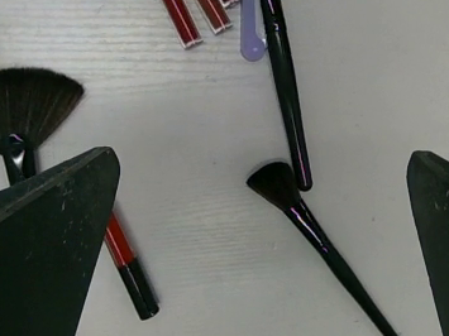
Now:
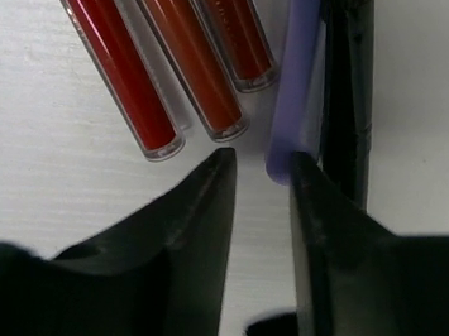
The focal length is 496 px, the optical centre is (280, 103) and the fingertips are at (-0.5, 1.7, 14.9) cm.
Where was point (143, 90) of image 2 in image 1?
[183, 14]
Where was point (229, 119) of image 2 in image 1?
[221, 22]
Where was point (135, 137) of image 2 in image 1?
[179, 39]
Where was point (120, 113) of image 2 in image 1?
[173, 25]
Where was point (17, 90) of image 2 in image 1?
[121, 27]
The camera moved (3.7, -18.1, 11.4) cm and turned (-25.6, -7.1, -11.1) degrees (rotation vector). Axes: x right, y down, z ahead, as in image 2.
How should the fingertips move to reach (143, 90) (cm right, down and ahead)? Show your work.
Same point in image 1: (183, 14)
Lens distortion: small
Without the rotation = (183, 14) rotated by (25.6, 7.1, 11.1) degrees = (279, -265)
Parallax in y = -265 − 90 = -355 px
Pixels from centre = -265 − 103 = -368 px
Depth = (focal length × move down − pixels from centre × move ahead) ÷ parallax = (496 × (-18.1) − (-368) × 11.4) ÷ (-355) = (-8977.6 − (-4195.2)) ÷ (-355) = -4782.4 ÷ (-355) = 13.5 cm
Right of the camera = (x − centre x) × depth ÷ focal length = (143 − 280) × 13.5 ÷ 496 = -3.7 cm
Down from the camera = (y − centre y) × depth ÷ focal length = (90 − 103) × 13.5 ÷ 496 = -0.4 cm
From the fingertips = (right, down, depth) − fingertips = (-3.7, -0.4, 13.5) − (-0.5, 1.7, 14.9) = (-3.2, -2.1, -1.4) cm
Between the fingers? no
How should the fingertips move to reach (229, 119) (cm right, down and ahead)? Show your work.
Same point in image 1: (221, 22)
Lens distortion: small
Without the rotation = (221, 22) rotated by (25.6, 7.1, 11.1) degrees = (322, -246)
Parallax in y = -246 − 119 = -365 px
Pixels from centre = -246 − 103 = -349 px
Depth = (focal length × move down − pixels from centre × move ahead) ÷ parallax = (496 × (-18.1) − (-349) × 11.4) ÷ (-365) = (-8977.6 − (-3978.6)) ÷ (-365) = -4999 ÷ (-365) = 13.7 cm
Right of the camera = (x − centre x) × depth ÷ focal length = (229 − 280) × 13.7 ÷ 496 = -1.4 cm
Down from the camera = (y − centre y) × depth ÷ focal length = (119 − 103) × 13.7 ÷ 496 = 0.4 cm
From the fingertips = (right, down, depth) − fingertips = (-1.4, 0.4, 13.7) − (-0.5, 1.7, 14.9) = (-0.9, -1.3, -1.2) cm
Between the fingers? maybe
